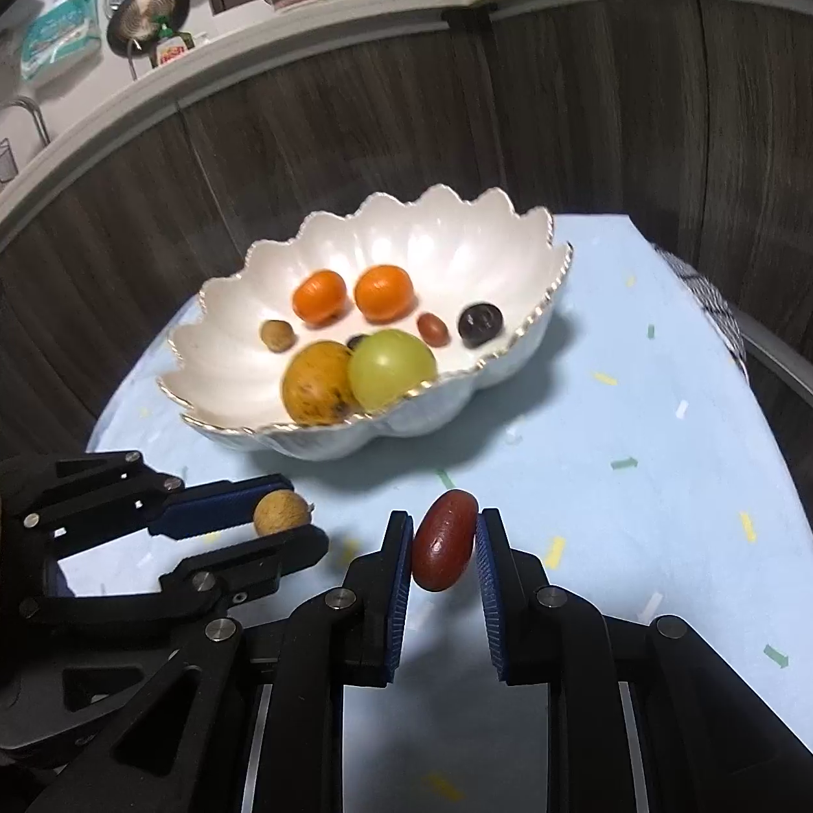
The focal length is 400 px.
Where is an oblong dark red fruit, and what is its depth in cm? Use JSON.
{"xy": [442, 548], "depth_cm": 11.3}
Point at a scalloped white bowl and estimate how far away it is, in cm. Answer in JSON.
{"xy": [463, 252], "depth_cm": 31.1}
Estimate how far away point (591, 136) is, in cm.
36.3
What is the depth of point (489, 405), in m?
0.229
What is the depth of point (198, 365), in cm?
24.6
